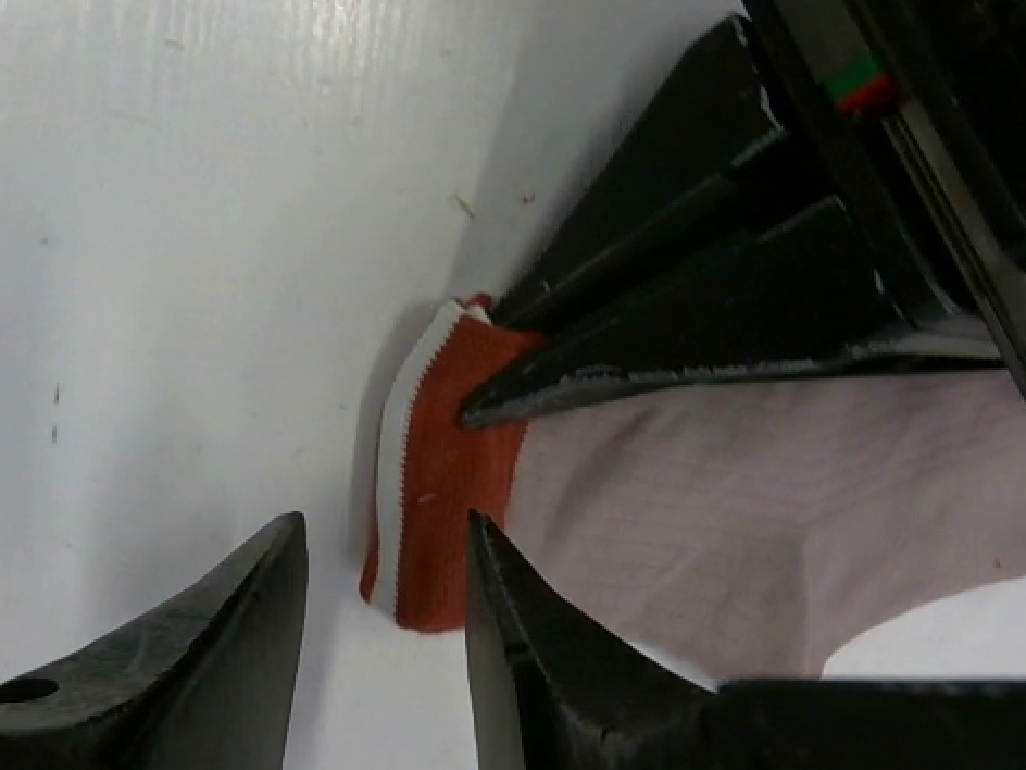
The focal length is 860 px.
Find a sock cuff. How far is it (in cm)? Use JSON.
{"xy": [431, 544], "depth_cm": 18.3}
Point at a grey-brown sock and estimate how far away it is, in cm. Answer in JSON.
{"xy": [746, 523], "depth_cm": 22.5}
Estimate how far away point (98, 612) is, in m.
0.181
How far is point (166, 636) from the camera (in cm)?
9.2
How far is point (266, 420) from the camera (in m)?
0.179
